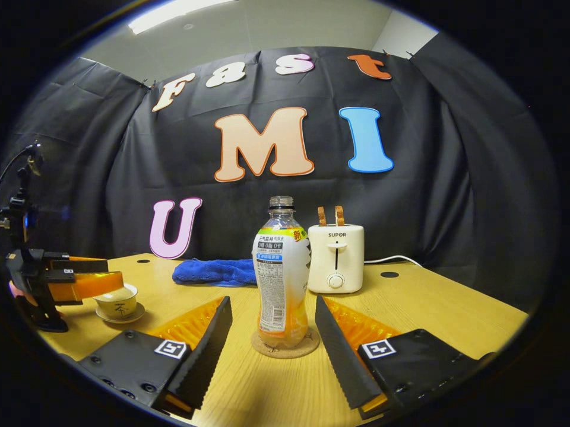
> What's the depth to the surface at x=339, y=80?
774 millimeters
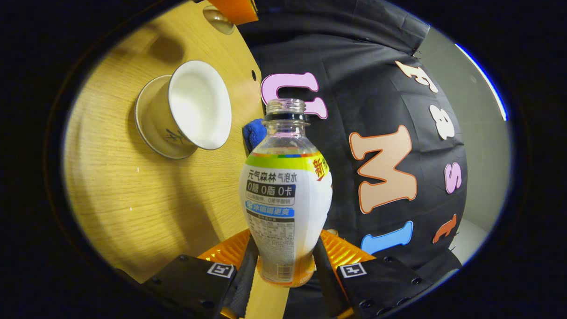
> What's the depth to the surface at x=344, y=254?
80 millimeters
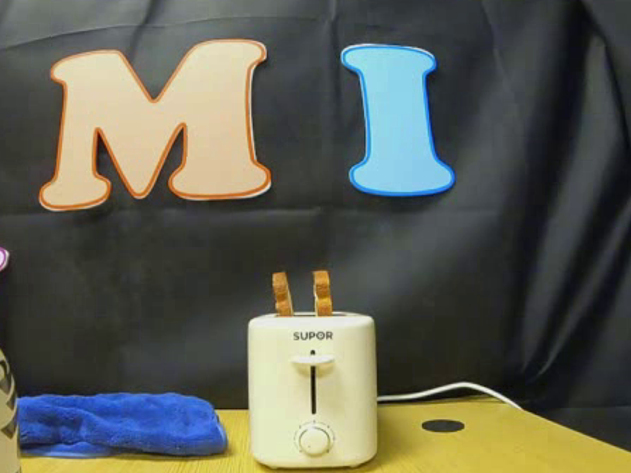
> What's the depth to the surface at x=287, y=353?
412 millimeters
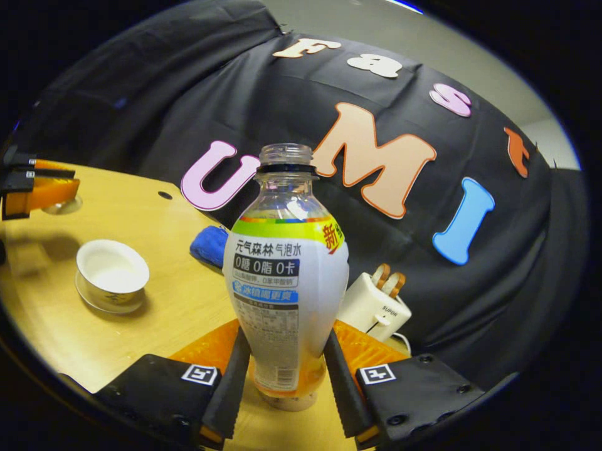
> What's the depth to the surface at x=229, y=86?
778 millimeters
